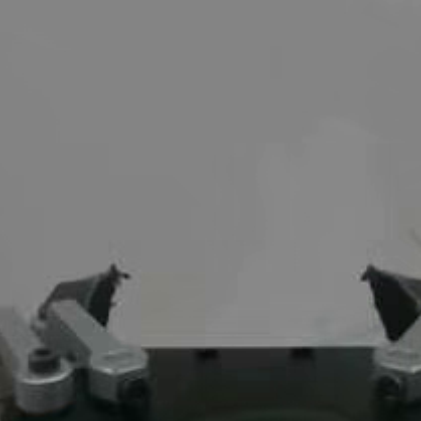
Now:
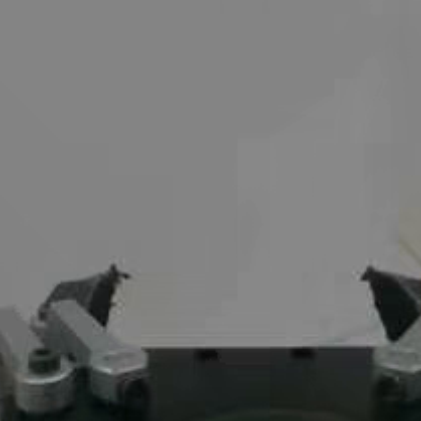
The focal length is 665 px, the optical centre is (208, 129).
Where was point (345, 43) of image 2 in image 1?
[363, 42]
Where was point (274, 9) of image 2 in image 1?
[295, 2]
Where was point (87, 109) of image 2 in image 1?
[99, 89]
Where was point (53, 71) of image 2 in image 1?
[68, 48]
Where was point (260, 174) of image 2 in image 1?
[268, 167]
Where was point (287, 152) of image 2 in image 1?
[296, 147]
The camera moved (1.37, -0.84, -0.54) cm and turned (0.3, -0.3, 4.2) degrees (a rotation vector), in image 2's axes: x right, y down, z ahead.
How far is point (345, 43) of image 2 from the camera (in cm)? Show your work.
Same point in image 1: (363, 42)
Lens distortion: small
Without the rotation = (363, 42) rotated by (-0.3, 0.3, -4.2) degrees = (360, 34)
Shift in x = 360 − 345 = 15 px
Pixels from centre = 360 − 208 = 152 px
Depth = (focal length × move right − pixels from centre × move ahead) / shift = (665 × 1.37 − 152 × (-0.54)) / 15 = (911.05 − (-82.08)) / 15 = 993.13 / 15 = 66.2 cm
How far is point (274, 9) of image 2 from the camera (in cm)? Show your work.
Same point in image 1: (295, 2)
Lens distortion: small
Without the rotation = (295, 2) rotated by (-0.3, 0.3, -4.2) degrees = (289, -1)
Shift in x = 289 − 274 = 15 px
Pixels from centre = 289 − 208 = 81 px
Depth = (focal length × move right − pixels from centre × move ahead) / shift = (665 × 1.37 − 81 × (-0.54)) / 15 = (911.05 − (-43.74)) / 15 = 954.79 / 15 = 63.7 cm
